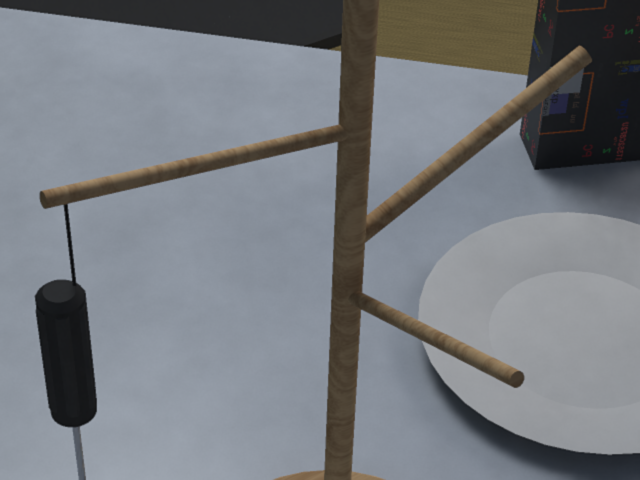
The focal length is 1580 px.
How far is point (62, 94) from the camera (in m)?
1.14
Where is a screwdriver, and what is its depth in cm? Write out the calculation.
Position in the image: (67, 358)
Edges: (45, 382), (94, 377)
Apparent span = sqrt((94 - 45)^2 + (382 - 377)^2) = 49 px
Actual span ≈ 1.8 cm
Depth = focal length * actual span / apparent span = 1580 * 1.8 / 49 = 58.0 cm
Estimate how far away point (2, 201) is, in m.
1.05
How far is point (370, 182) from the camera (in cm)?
107.2
